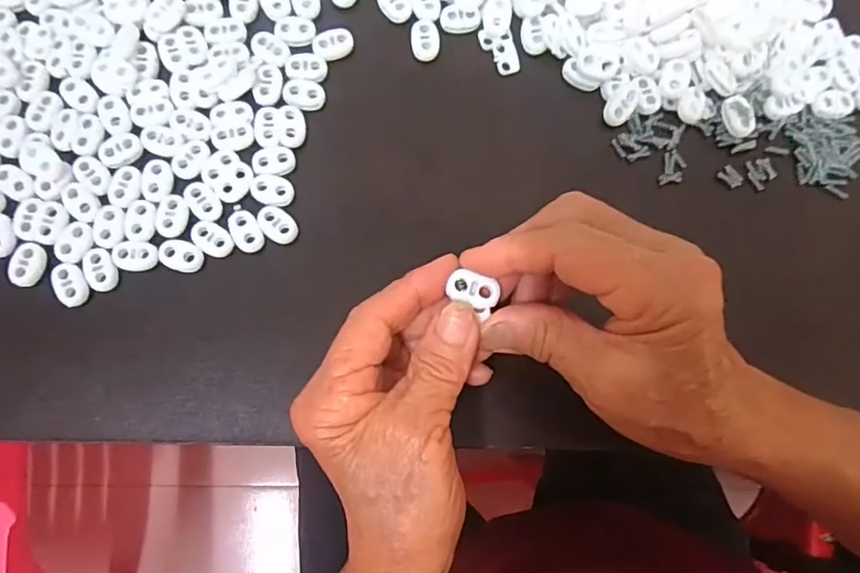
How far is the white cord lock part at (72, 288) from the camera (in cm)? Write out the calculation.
Edge pixels: (69, 263), (69, 308)
Actual span ≈ 2.3 cm
Span in pixels = 308 − 263 = 45 px
Focal length ≈ 530 px
Distance from the camera = focal length × actual span ÷ span in pixels = 530 × 2.3 ÷ 45 = 27.1 cm
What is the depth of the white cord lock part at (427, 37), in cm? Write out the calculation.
Edge pixels: (425, 18), (425, 62)
Actual span ≈ 2.4 cm
Span in pixels = 62 − 18 = 44 px
Distance from the camera = focal length × actual span ÷ span in pixels = 530 × 2.4 ÷ 44 = 28.9 cm
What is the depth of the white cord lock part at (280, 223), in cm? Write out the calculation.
Edge pixels: (258, 225), (297, 225)
Actual span ≈ 2.0 cm
Span in pixels = 297 − 258 = 39 px
Distance from the camera = focal length × actual span ÷ span in pixels = 530 × 2.0 ÷ 39 = 27.2 cm
